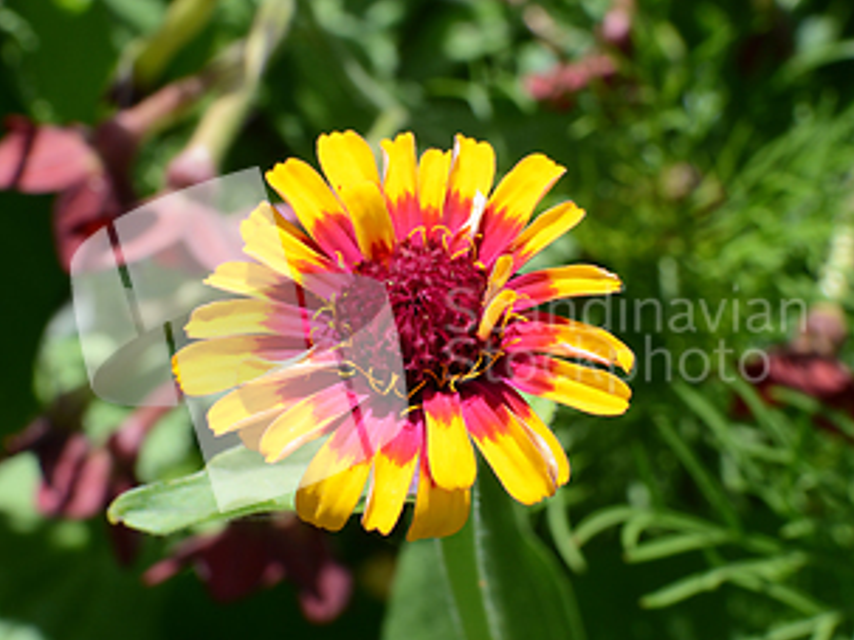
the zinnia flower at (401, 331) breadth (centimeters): 5.2
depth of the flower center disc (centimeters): 19.3
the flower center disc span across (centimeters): 1.7
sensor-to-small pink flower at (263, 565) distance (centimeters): 25.9
